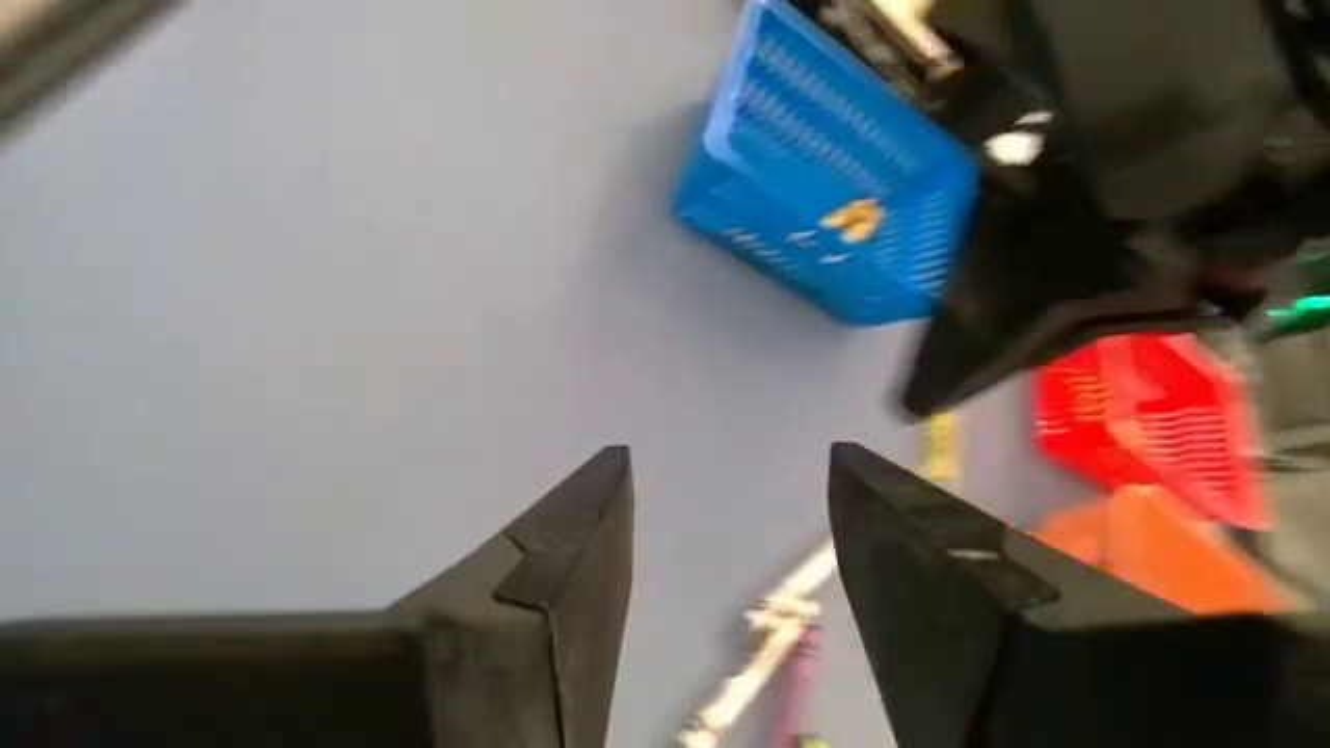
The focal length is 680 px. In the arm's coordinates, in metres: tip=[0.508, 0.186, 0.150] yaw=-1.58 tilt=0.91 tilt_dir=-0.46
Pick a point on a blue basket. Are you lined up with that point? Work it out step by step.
Blue basket: pixel (815, 144)
Going straight down, the gripper lands at: (475, 587)
Error right in the picture ≈ 0.157 m
Error up in the picture ≈ 0.244 m
Picture right, in the arm's axes = (cos(yaw), sin(yaw)) = (cos(-1.58), sin(-1.58)) = (-0.009, -1.000)
Picture up, in the arm's axes = (-sin(yaw), cos(yaw)) = (1.000, -0.009)
Move = error right · picture right + error up · picture up = 0.157 · (-0.009, -1.000) + 0.244 · (1.000, -0.009) = (0.243, -0.159) m
Target = tip + move = (0.508, 0.186) + (0.243, -0.159) = (0.751, 0.027) m
Length of the move = √(0.243² + (-0.159)²) = 0.290 m
Lined up (within 0.02 m)? 0.290 ≥ 0.02, so no
